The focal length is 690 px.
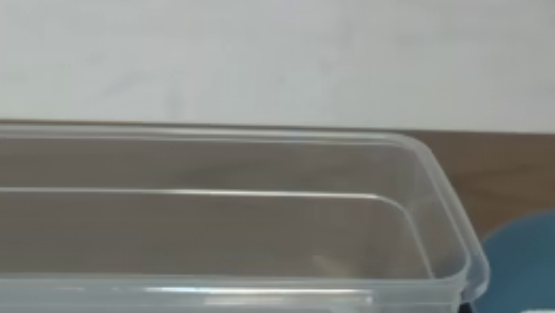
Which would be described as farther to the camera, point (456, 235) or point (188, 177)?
point (188, 177)

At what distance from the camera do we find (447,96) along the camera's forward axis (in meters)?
0.625

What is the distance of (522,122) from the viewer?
0.636 metres

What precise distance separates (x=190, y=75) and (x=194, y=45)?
0.086 ft

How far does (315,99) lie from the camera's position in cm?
62.3

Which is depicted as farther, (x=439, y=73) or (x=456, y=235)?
(x=439, y=73)

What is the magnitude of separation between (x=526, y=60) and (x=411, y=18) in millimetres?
111

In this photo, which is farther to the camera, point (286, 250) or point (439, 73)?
point (439, 73)

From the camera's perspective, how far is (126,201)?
37.0 cm

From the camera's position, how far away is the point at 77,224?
1.235 ft

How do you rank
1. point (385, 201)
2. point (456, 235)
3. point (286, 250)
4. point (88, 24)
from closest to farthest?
point (456, 235) < point (385, 201) < point (286, 250) < point (88, 24)

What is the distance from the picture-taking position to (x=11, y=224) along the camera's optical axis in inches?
14.75

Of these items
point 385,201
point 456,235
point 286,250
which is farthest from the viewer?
point 286,250

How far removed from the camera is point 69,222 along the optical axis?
37.5 centimetres

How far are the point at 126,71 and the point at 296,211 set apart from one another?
291mm

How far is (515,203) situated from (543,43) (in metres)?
0.169

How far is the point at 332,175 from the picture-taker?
360 mm

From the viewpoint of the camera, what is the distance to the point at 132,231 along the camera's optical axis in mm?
379

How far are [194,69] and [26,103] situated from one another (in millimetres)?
152

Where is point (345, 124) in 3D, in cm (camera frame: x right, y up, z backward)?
(6.2, 2.8, -63.4)

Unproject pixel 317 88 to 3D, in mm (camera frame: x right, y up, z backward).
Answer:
(35, 59, -619)

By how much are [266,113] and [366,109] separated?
90mm

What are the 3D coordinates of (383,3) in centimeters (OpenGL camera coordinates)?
(8.8, 12.5, -58.9)
